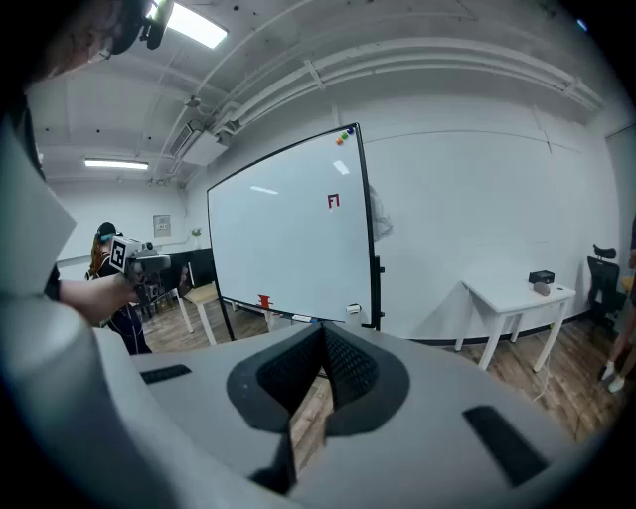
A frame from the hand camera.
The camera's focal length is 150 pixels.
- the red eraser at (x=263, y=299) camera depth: 89cm
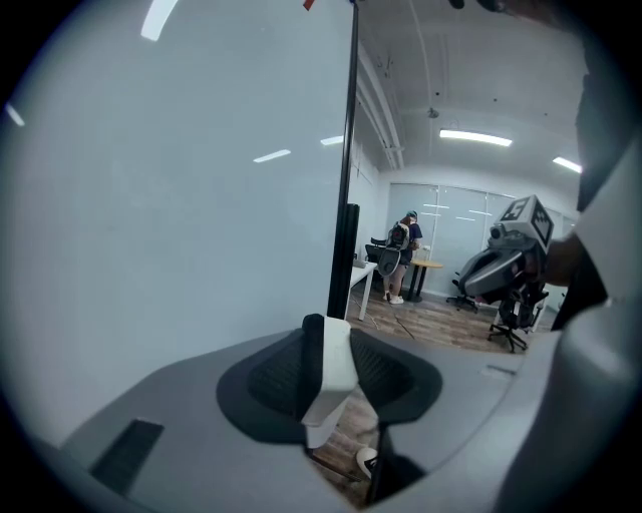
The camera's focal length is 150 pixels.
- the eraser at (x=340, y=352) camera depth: 10cm
